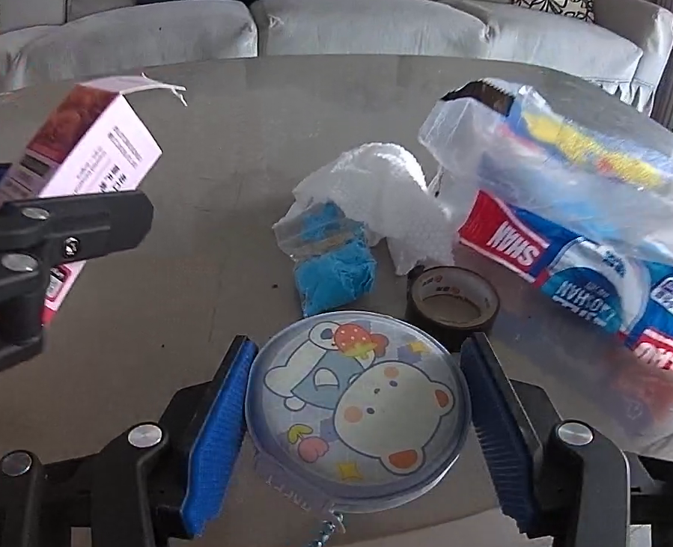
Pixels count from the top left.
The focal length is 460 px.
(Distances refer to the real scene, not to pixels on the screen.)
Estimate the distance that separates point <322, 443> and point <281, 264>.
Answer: 19.3 centimeters
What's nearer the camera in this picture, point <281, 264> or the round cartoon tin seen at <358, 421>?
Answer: the round cartoon tin seen at <358, 421>
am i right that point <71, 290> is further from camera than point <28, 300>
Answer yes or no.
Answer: yes
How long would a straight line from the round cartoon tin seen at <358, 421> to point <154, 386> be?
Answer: 14.5 centimeters
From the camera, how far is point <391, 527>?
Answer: 16.3 centimeters
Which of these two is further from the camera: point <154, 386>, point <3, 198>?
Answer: point <154, 386>
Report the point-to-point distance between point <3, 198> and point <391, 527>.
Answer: 18.0 centimeters
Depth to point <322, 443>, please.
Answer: 9.9 centimeters
